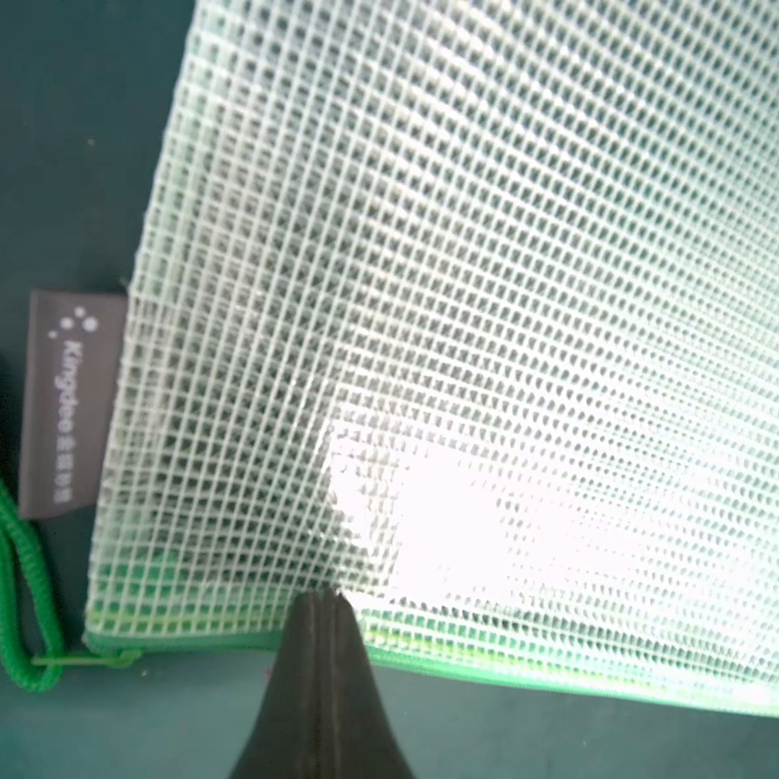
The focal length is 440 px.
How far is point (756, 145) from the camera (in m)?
0.090
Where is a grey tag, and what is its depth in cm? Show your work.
Location: (76, 322)
Opposite edges: (63, 513), (79, 294)
Apparent size = sqrt((79 - 63)**2 + (513 - 294)**2) = 220 px
Actual size ~ 3.6 cm
Distance = focal length * actual size / apparent size = 440 * 3.6 / 220 = 7.2 cm
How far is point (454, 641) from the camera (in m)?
0.103
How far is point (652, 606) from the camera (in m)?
0.115
